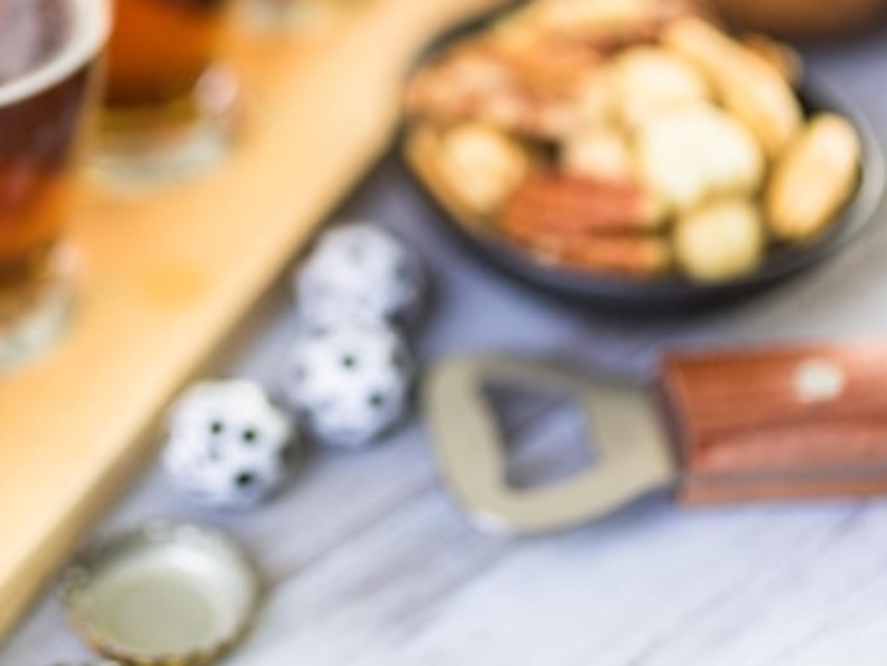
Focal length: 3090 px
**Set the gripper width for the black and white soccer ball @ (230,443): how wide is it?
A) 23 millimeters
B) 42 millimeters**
A) 23 millimeters

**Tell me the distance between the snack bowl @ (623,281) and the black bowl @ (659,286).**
7 millimeters

